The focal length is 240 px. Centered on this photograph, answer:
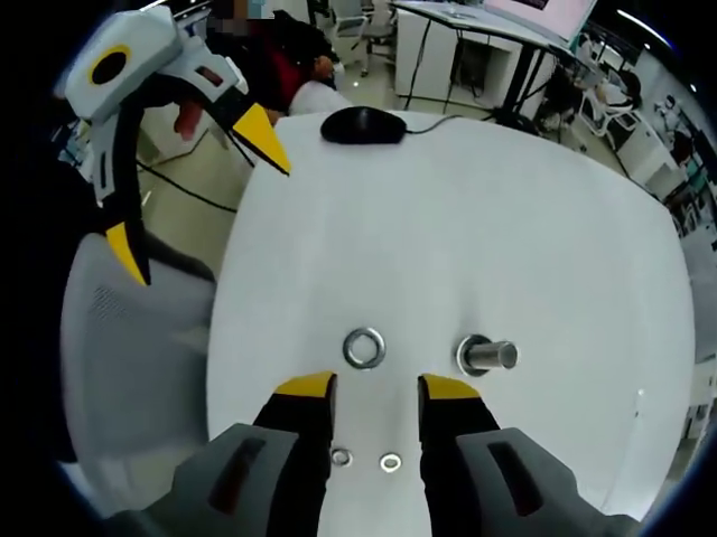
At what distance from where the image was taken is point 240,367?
190 mm

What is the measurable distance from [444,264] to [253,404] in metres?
0.222

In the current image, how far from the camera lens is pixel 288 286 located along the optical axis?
215 millimetres

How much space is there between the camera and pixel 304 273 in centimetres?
21.8

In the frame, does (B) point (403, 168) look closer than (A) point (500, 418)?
No

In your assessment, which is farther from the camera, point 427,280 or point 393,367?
point 427,280

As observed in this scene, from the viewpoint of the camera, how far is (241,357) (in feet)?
0.635

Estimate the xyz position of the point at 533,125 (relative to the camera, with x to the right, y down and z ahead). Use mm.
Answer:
(1247, -1106, 1185)

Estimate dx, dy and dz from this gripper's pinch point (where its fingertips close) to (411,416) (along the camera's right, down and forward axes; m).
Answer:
(0.034, 0.058, 0.045)

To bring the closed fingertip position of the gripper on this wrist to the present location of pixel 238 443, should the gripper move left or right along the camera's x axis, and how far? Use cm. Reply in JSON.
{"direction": "left", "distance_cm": 4.0}

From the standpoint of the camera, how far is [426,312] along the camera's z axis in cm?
20.0

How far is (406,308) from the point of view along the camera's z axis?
203 mm

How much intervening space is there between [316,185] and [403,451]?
283 mm

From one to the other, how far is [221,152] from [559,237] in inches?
79.73

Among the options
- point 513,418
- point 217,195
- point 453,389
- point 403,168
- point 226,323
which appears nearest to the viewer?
point 453,389

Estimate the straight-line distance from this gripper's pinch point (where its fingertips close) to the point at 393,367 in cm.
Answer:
6.6

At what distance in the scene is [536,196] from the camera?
23.8 centimetres

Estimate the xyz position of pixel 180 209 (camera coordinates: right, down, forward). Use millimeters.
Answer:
(-1313, -454, 1262)

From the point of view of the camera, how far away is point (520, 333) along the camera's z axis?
187 mm

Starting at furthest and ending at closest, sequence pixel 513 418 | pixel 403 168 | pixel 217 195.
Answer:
pixel 217 195 → pixel 403 168 → pixel 513 418

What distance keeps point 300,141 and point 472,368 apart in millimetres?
334

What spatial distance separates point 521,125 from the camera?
1135mm

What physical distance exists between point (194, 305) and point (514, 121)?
73.60 inches

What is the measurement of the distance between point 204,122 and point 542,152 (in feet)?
8.441

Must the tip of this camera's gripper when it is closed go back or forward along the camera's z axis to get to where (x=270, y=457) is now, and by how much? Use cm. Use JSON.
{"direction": "back", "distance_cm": 8.3}

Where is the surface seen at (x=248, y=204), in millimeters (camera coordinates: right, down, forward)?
(-142, -84, 253)

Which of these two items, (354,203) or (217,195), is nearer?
(354,203)
